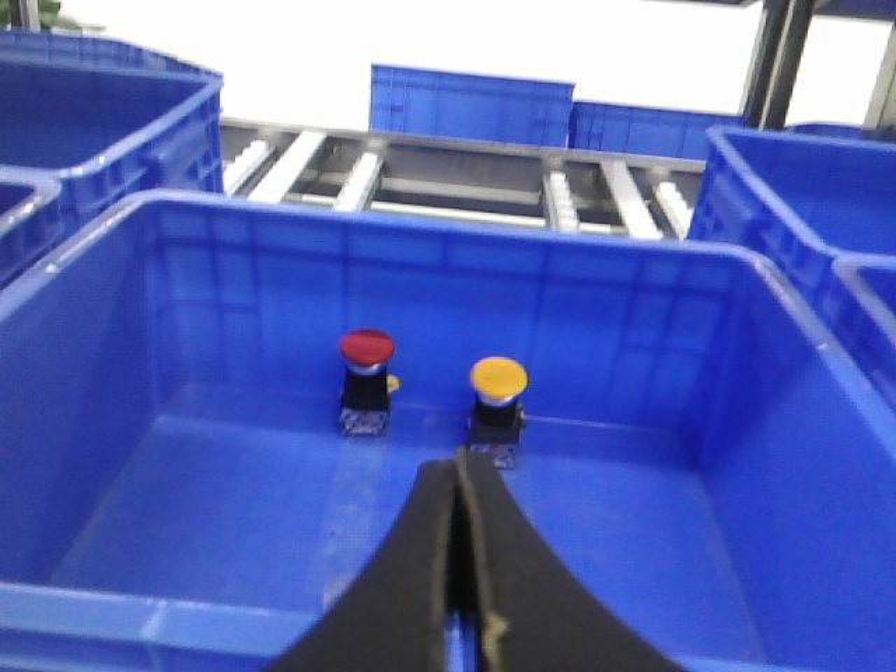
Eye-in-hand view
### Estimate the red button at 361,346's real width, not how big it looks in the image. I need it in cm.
Around 3.6 centimetres.

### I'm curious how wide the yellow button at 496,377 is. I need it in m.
Around 0.037 metres.

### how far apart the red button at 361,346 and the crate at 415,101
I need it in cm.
Around 90.4 centimetres.

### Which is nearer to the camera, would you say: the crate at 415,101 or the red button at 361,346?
The red button.

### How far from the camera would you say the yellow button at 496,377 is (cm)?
Around 44.7 centimetres.

